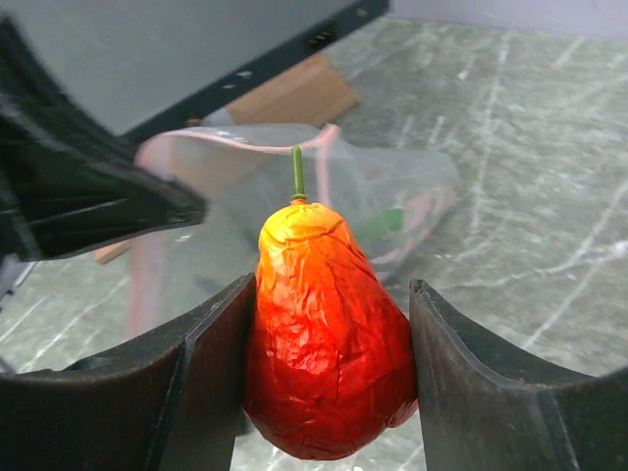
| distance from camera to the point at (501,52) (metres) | 0.543 |
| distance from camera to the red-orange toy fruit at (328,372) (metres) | 0.111 |
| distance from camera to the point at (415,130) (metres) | 0.540 |
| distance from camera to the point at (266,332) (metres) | 0.122 |
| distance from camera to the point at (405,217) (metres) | 0.482 |
